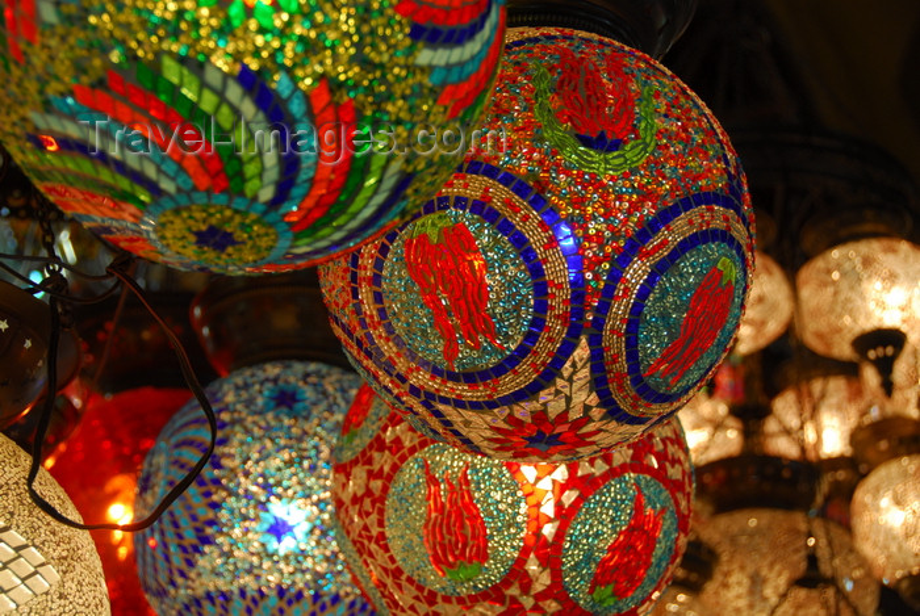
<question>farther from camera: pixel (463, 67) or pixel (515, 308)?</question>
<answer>pixel (515, 308)</answer>
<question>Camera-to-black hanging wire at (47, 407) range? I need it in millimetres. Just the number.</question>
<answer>850</answer>
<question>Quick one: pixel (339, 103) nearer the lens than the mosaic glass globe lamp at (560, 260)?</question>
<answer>Yes</answer>
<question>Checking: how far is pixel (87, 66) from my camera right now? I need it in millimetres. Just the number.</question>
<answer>680</answer>
